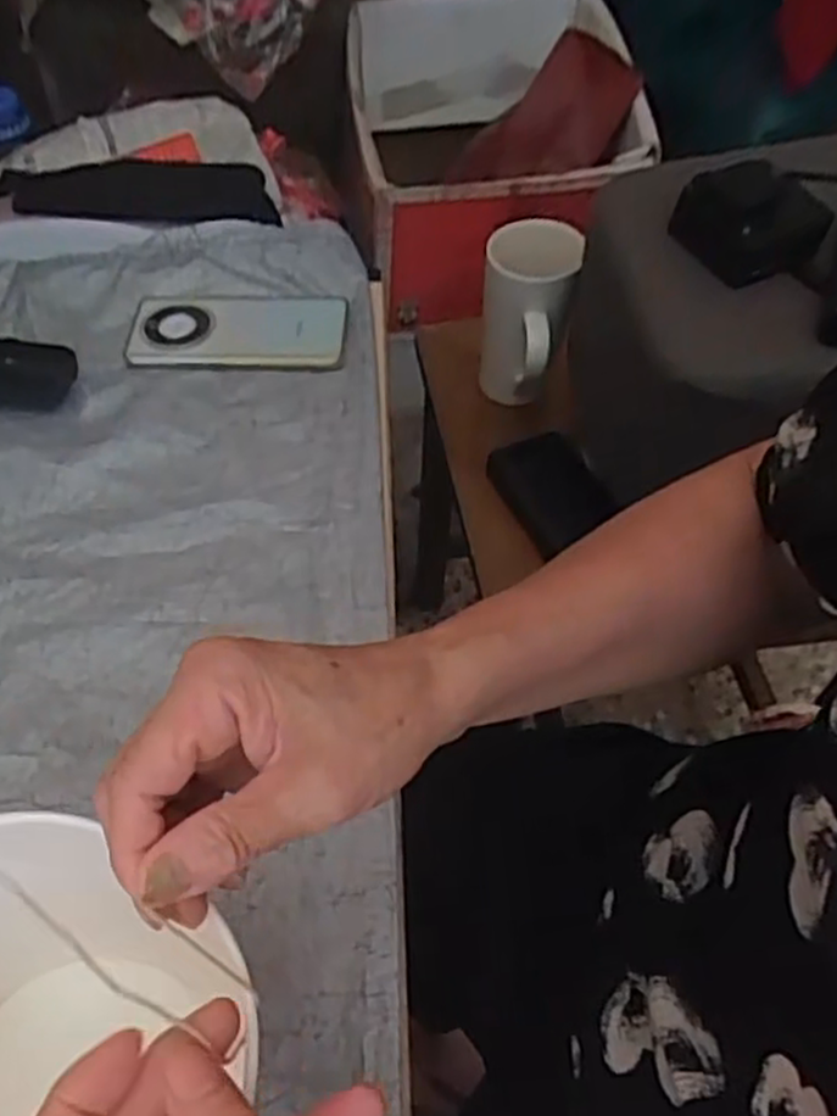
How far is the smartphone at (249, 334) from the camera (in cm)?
67.5
